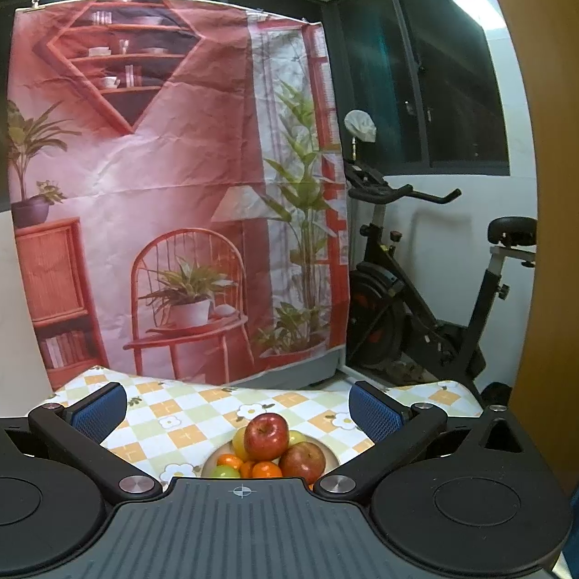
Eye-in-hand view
- the red apple at (x=267, y=433) width, estimated (inches): 2.3
- the red apple at (x=267, y=433) depth value (inches): 16.3
- the green fruit at (x=222, y=470) distance from viewpoint (inches): 16.3
- the orange at (x=265, y=468) camera distance (inches): 15.4
